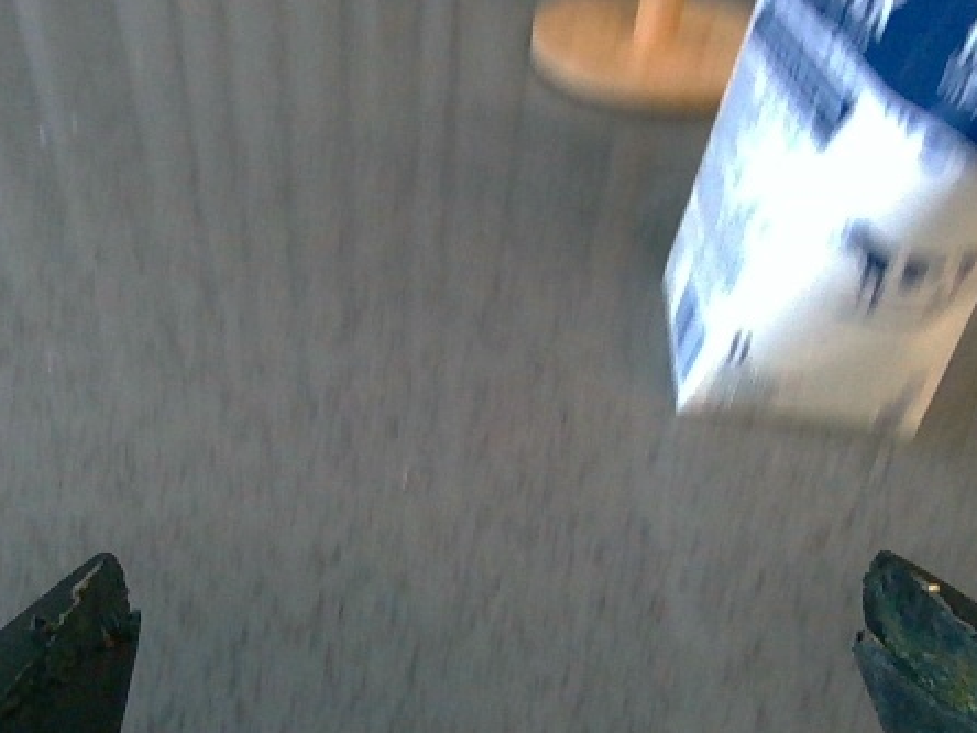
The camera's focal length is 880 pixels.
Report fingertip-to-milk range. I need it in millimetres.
From the fingertips, the distance to the milk comes to 155 mm.
